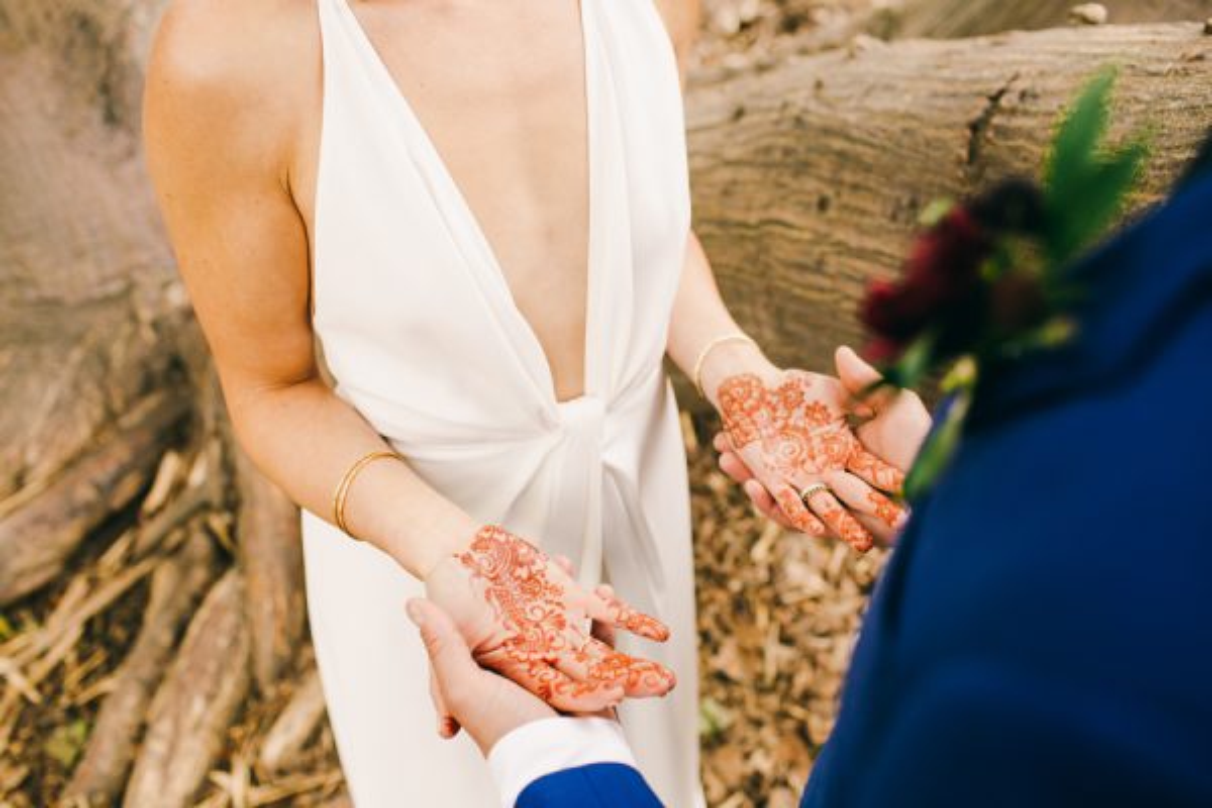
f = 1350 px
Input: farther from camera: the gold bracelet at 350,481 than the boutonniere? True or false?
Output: true
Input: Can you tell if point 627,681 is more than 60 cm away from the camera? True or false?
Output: true
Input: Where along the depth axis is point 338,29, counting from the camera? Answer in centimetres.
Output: 77.2 cm
